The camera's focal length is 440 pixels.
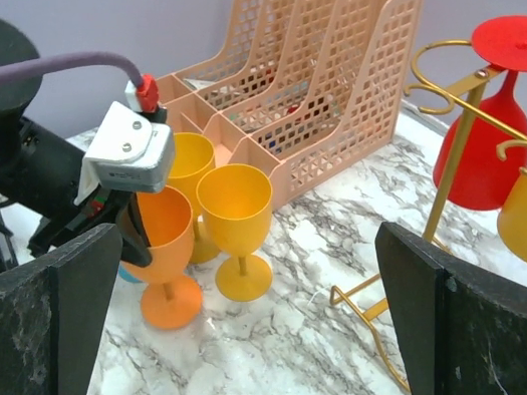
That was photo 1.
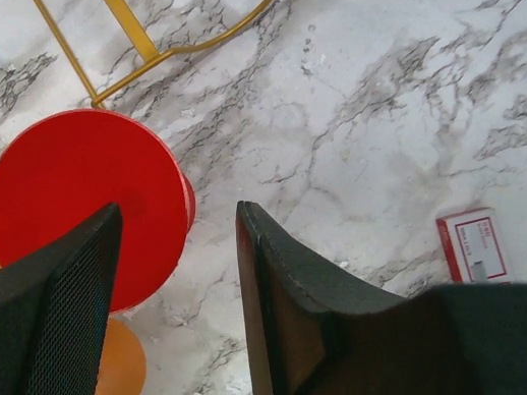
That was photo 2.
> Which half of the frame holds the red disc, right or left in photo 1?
right
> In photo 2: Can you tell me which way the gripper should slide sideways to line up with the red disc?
left
